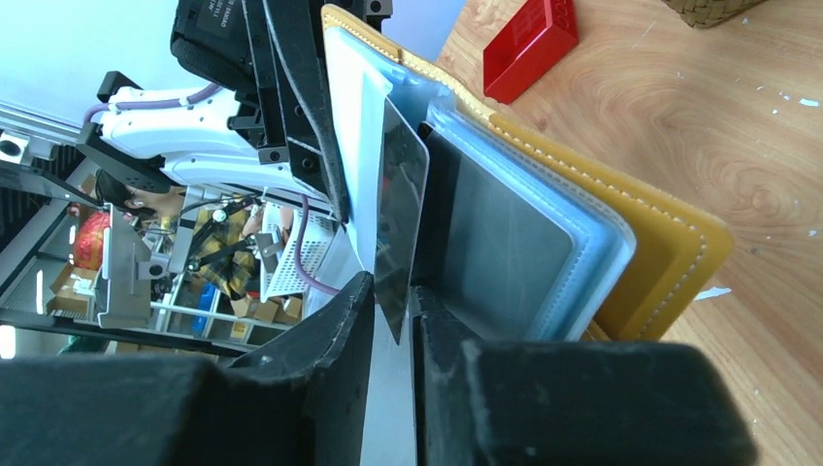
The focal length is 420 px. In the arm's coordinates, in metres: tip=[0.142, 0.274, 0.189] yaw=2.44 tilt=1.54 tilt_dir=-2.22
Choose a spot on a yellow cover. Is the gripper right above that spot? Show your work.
Yellow cover: pixel (684, 237)
Going straight down, the gripper lands at: (685, 361)
Offset right in the image ~ 0.088 m
Offset up in the image ~ -0.029 m, after correcting for the viewing angle (in raw pixels, the point is above the landing spot)
Image right, in the arm's axes = (cos(yaw), sin(yaw)) = (cos(2.44), sin(2.44)) = (-0.764, 0.645)
Image up, in the arm's axes = (-sin(yaw), cos(yaw)) = (-0.645, -0.764)
Move = offset right * image right + offset up * image up = 0.088 * (-0.764, 0.645) + (-0.029) * (-0.645, -0.764) = (-0.049, 0.079) m
Target = tip + move = (0.142, 0.274) + (-0.049, 0.079) = (0.093, 0.353) m
Distance to move = sqrt((-0.049)**2 + 0.079**2) = 0.093 m
Lined up (within 0.02 m)? 0.093 >= 0.02, so no
